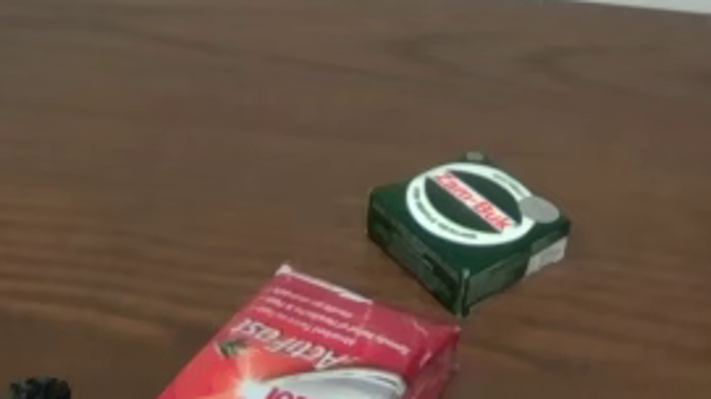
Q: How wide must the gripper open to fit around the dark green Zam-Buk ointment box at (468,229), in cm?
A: 6.3 centimetres
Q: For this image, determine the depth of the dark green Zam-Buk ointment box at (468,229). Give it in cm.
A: 34.7 centimetres
